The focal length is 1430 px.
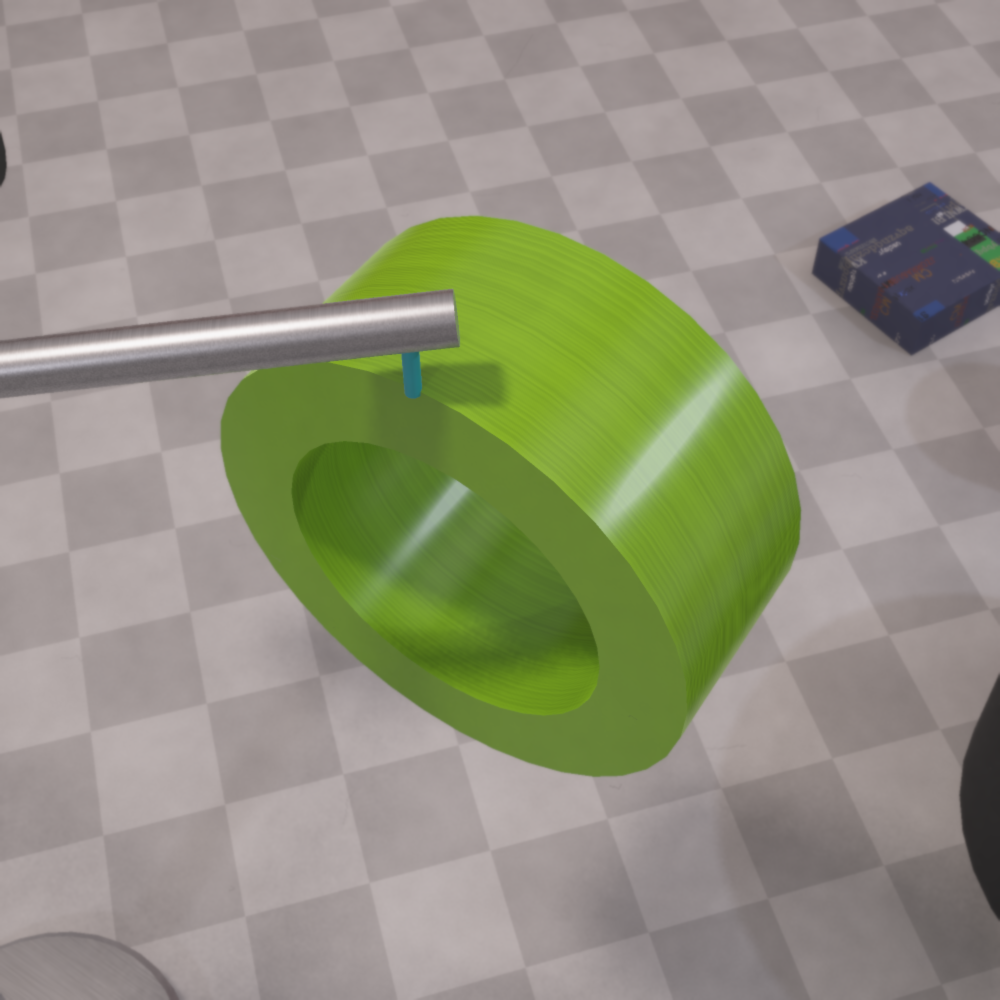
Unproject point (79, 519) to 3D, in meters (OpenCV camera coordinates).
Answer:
(-0.206, 0.010, 0.701)

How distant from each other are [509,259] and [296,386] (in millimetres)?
47

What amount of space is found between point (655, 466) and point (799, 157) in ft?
2.199

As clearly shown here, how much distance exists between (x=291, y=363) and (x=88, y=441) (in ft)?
1.733

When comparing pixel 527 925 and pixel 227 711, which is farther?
pixel 227 711

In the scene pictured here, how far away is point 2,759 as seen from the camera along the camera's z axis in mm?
618

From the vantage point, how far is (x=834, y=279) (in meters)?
0.792

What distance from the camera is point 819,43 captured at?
0.947 m

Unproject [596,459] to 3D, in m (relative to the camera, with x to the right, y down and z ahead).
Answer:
(0.017, -0.007, 0.247)

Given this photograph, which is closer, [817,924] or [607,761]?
[607,761]

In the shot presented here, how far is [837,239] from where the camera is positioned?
2.573 feet

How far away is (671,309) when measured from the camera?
26.6 cm

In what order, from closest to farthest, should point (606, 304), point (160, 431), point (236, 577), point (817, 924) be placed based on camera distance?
point (606, 304)
point (817, 924)
point (236, 577)
point (160, 431)

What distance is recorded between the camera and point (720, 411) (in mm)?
265

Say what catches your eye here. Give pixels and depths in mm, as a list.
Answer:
- box (914, 267): 770 mm

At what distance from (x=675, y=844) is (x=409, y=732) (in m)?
0.124

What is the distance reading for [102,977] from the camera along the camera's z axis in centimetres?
54.4

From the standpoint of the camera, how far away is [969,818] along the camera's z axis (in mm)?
585
